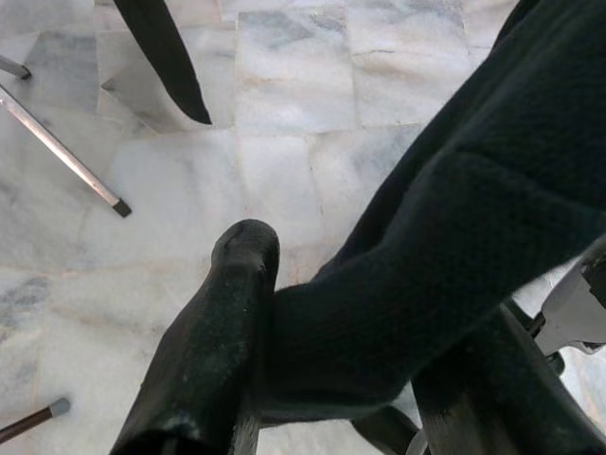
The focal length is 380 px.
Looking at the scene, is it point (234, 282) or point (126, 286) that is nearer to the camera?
point (234, 282)

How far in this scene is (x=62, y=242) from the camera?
77.7 centimetres

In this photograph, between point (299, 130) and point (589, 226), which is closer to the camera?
point (589, 226)

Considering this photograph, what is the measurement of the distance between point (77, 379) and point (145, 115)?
58.6cm

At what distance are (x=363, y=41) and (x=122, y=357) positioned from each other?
89.6 cm

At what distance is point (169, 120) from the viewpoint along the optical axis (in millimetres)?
880

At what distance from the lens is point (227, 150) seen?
842mm

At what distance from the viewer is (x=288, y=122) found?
2.829 ft

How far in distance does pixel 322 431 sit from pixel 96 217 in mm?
621

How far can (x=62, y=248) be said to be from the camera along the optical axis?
30.41 inches

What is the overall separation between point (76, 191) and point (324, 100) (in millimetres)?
594

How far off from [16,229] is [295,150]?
62.2cm

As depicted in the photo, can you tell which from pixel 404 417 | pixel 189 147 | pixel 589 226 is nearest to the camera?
pixel 589 226

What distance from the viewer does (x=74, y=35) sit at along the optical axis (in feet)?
3.162

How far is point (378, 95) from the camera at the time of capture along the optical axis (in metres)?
0.890

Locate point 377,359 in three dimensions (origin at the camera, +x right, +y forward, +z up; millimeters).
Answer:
(12, 61, -21)

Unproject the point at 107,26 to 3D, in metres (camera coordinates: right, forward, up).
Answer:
(-0.515, 0.970, 0.526)

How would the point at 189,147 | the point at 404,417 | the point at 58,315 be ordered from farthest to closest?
1. the point at 189,147
2. the point at 58,315
3. the point at 404,417

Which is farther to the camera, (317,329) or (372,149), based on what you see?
(372,149)

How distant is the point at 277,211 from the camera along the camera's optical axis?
2.587 feet

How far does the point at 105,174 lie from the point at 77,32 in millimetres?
437

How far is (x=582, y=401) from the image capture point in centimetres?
64.9

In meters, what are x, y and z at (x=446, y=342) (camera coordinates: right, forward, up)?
(0.023, 0.060, -0.018)
